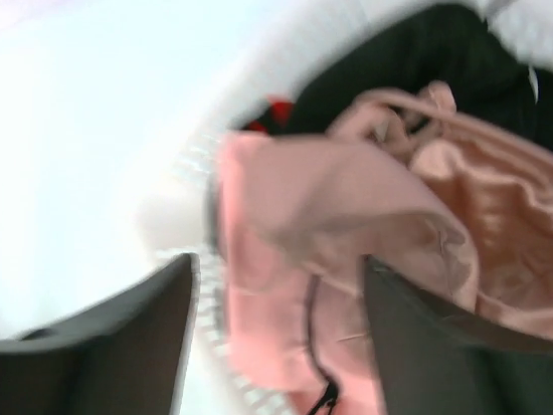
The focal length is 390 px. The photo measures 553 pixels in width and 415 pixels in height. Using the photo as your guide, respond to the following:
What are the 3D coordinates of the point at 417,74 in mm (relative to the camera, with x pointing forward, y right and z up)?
(227, 82, 77)

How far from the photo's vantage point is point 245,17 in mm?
377

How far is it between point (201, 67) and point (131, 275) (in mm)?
215

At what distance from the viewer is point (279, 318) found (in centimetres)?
23.3

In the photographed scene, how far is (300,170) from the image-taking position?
0.193 meters

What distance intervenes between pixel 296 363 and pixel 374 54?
18.9cm

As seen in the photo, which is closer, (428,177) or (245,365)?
(428,177)

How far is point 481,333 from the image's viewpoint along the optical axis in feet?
0.243

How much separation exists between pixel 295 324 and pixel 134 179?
24.8 cm

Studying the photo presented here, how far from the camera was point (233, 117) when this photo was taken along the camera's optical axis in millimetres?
266

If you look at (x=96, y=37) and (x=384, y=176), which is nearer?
(x=384, y=176)

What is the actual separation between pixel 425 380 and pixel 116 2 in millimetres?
495

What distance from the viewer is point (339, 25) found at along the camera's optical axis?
25.2 cm

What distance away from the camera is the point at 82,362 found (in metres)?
0.065

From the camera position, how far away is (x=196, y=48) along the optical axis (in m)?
0.393

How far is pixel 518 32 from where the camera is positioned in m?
0.209

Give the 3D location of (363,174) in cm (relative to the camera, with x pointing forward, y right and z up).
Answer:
(18.0, 4.0, 1.5)

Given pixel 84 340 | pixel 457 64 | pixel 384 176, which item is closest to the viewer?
pixel 84 340

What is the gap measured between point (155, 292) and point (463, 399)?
0.075 meters

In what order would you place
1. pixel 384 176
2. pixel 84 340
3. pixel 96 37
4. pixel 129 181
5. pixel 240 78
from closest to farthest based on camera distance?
pixel 84 340
pixel 384 176
pixel 240 78
pixel 129 181
pixel 96 37

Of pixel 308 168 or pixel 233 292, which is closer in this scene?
pixel 308 168

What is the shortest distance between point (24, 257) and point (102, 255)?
0.378ft

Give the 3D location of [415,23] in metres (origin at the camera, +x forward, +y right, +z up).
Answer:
(0.230, 0.081, 0.107)
